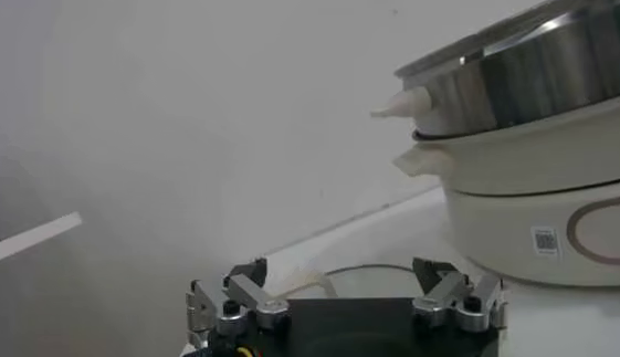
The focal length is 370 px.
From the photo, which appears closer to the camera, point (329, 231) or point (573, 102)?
point (573, 102)

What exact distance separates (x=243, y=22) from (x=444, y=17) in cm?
35.0

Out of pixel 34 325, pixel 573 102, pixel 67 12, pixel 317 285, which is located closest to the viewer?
pixel 573 102

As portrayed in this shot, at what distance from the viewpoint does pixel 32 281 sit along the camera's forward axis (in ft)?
2.284

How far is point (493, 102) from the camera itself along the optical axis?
267 mm

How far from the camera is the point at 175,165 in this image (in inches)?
26.32

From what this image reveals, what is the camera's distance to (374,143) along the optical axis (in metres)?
0.671

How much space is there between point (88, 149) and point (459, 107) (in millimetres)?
633

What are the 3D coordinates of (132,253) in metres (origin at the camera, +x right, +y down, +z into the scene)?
(-0.337, 0.143, 0.696)

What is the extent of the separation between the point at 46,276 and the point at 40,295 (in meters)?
0.042

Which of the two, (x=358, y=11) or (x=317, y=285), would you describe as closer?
(x=317, y=285)

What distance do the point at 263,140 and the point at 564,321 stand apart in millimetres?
516

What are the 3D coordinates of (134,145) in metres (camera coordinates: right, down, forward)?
(-0.314, -0.059, 0.660)

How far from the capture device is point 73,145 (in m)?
0.655

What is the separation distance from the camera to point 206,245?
0.699 m

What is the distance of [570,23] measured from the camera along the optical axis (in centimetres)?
22.7

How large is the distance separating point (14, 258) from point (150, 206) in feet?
0.889

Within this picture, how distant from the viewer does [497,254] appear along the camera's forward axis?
313mm

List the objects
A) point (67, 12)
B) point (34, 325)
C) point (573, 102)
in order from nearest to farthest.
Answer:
point (573, 102)
point (67, 12)
point (34, 325)

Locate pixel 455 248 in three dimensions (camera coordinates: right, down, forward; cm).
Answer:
(17.3, 8.3, 42.7)

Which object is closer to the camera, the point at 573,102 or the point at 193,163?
the point at 573,102

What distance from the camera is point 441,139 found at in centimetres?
31.5

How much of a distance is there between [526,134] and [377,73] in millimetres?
419
